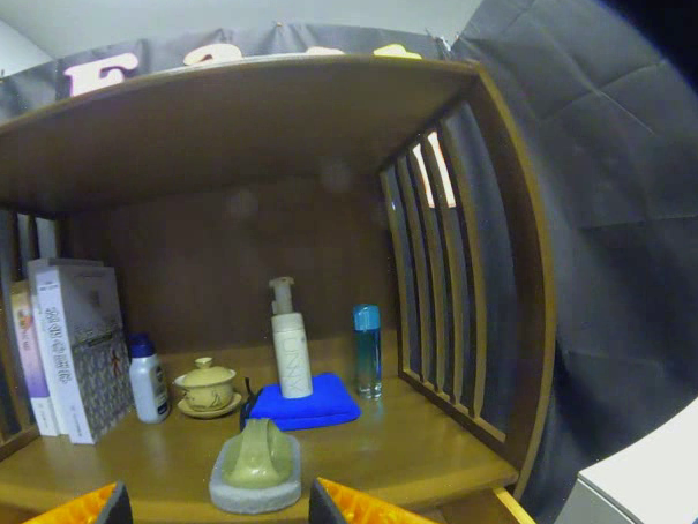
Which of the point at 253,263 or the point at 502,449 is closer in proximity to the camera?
the point at 502,449

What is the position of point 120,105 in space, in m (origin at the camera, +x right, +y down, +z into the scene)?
(-0.164, -0.156, 0.242)

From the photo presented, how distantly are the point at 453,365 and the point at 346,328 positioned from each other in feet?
0.75

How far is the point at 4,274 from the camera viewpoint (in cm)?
32.3

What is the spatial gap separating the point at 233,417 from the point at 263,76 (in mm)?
441

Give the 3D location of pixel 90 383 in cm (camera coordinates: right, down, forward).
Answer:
(-30.0, 16.2, 34.7)

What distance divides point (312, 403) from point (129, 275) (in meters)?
0.37

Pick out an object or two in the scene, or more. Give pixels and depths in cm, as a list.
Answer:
- cabinet (204,245): 55.7 cm

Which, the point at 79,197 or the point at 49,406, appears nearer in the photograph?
the point at 49,406

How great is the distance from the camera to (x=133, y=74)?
3.622 feet

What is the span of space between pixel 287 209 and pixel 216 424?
1.244 feet

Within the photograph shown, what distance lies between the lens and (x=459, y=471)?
27.8 cm

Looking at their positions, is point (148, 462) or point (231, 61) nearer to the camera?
point (231, 61)

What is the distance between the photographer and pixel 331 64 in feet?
0.85

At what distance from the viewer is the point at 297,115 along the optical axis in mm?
348

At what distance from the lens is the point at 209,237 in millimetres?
560

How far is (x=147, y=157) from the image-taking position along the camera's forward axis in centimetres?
36.7

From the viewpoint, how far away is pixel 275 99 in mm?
305
